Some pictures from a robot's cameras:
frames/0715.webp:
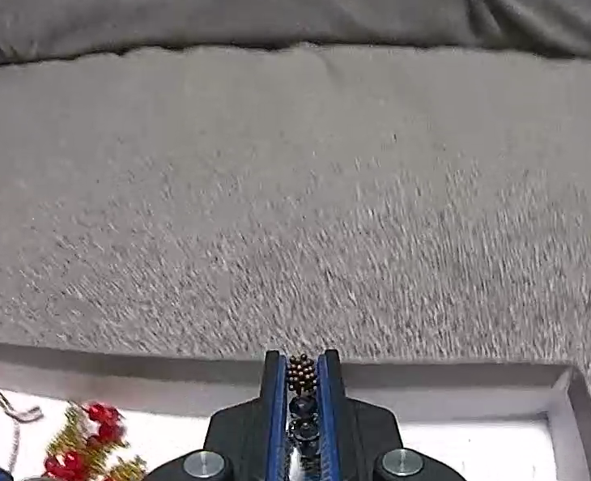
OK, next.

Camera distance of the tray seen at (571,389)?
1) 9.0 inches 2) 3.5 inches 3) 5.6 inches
3) 5.6 inches
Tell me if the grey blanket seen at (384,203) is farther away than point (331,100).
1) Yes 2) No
2) No
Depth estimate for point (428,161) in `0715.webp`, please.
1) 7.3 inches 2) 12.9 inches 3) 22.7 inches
2) 12.9 inches
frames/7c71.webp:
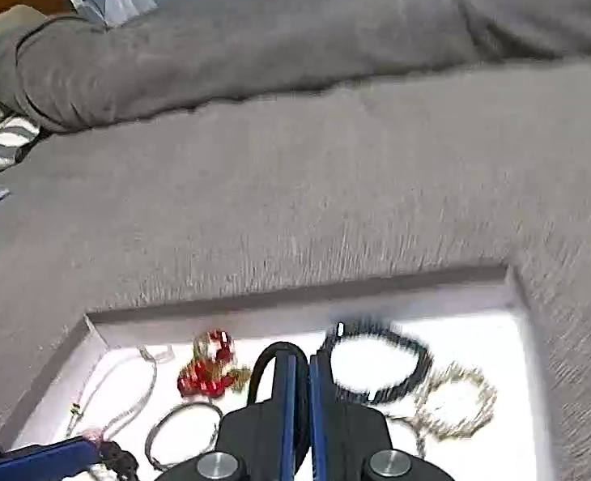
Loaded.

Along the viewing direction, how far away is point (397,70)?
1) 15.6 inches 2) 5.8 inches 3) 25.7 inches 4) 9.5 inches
3) 25.7 inches
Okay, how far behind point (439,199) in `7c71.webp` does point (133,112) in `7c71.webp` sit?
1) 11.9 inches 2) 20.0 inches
2) 20.0 inches
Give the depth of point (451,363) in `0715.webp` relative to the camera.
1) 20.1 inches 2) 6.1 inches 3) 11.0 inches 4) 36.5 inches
2) 6.1 inches
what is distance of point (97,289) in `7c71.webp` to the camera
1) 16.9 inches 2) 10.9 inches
1) 16.9 inches
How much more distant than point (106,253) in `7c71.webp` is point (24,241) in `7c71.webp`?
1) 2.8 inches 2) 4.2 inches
2) 4.2 inches
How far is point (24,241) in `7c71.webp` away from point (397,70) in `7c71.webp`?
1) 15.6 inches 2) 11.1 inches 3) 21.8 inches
3) 21.8 inches
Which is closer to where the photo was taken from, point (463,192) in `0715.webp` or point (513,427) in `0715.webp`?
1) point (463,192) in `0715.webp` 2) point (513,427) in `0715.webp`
2) point (513,427) in `0715.webp`
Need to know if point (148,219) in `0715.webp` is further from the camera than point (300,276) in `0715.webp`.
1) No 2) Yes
2) Yes
